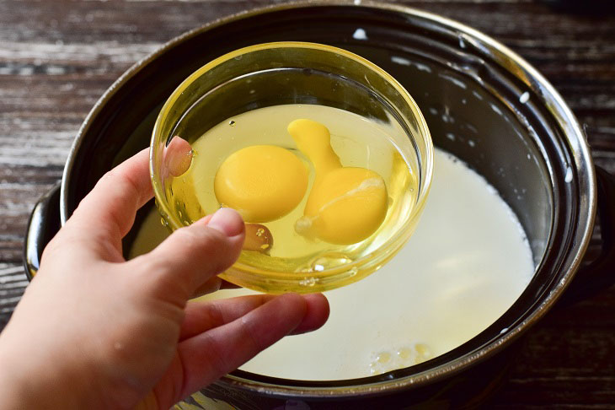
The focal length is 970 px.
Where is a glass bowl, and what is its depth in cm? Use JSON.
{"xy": [281, 90], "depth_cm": 48.3}
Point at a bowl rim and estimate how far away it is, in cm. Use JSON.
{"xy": [326, 274], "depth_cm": 38.8}
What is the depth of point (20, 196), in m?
0.572
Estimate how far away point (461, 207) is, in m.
0.520
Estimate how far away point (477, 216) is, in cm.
51.8
